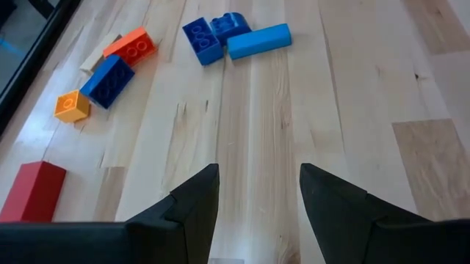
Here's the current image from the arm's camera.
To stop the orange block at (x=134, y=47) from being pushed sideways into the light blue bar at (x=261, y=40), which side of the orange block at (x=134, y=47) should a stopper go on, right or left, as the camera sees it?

right

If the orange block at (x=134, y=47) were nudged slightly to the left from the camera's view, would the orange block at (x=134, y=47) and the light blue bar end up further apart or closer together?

further apart

